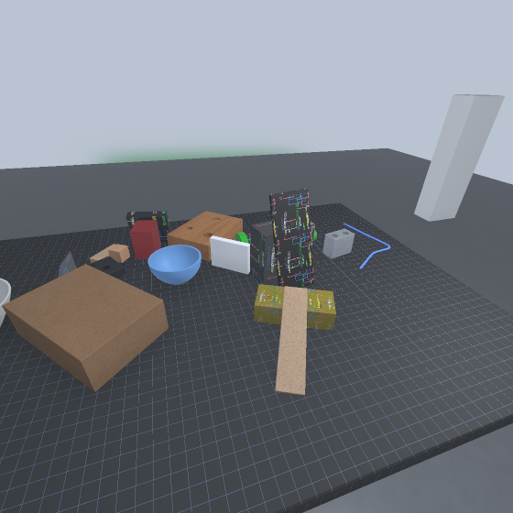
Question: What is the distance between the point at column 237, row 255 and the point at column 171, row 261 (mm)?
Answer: 149

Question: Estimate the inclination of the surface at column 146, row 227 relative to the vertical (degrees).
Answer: 88

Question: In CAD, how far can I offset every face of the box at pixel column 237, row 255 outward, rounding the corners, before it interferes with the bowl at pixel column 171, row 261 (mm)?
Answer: 30

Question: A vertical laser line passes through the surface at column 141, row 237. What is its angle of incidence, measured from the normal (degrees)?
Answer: 90

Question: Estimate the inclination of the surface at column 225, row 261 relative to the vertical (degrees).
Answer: 0

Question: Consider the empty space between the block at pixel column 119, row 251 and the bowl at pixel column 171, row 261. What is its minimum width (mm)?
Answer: 101

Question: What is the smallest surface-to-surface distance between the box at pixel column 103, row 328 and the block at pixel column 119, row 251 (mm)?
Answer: 102

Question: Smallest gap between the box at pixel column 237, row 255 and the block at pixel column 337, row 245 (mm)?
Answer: 199

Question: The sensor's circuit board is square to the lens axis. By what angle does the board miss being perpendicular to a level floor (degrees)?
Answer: 32

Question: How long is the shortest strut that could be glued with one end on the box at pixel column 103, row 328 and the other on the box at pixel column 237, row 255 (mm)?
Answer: 193

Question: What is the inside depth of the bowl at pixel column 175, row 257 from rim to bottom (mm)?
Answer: 48

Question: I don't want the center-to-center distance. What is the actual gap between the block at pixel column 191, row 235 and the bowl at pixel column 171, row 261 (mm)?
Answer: 33

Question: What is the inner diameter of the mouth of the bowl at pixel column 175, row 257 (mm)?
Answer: 98

